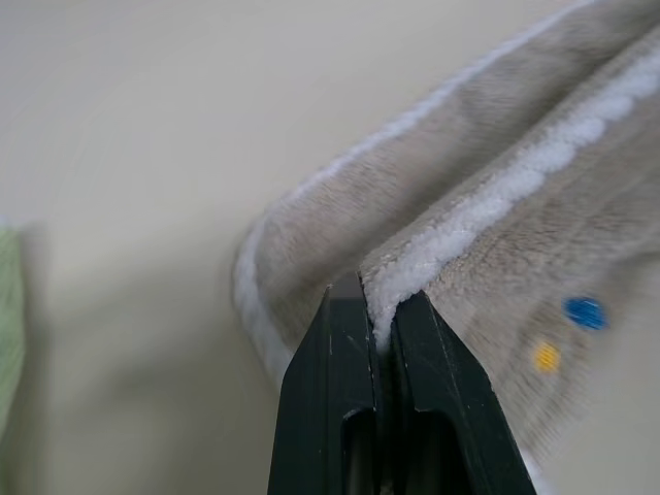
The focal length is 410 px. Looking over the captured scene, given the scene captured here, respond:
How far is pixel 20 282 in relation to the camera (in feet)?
0.491

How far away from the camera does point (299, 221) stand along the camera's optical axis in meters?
0.160

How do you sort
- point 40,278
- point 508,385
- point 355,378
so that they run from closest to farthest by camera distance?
point 355,378 < point 508,385 < point 40,278

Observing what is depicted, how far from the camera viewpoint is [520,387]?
0.119 m

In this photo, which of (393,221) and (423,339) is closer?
(423,339)

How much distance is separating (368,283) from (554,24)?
0.634 feet

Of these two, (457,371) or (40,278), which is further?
(40,278)

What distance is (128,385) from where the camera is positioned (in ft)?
0.454

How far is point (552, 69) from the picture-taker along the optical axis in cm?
17.7

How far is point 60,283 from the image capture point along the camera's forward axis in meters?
0.165

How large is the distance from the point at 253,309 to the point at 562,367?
10.0cm

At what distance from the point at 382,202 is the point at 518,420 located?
0.086 metres

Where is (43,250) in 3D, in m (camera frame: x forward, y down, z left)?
(0.176, 0.001, 0.125)

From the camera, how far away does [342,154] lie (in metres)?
0.176

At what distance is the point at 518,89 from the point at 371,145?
68 millimetres

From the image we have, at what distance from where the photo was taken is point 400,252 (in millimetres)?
82

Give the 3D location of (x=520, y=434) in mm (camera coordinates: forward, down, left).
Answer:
(117, 54, -55)

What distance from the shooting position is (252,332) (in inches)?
5.50

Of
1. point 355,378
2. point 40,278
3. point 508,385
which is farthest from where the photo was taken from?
point 40,278

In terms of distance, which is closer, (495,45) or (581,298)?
(581,298)

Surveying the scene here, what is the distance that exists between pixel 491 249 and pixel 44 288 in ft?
0.560

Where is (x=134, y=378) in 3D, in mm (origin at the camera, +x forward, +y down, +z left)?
(139, 45, 67)

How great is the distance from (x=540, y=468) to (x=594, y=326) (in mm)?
45
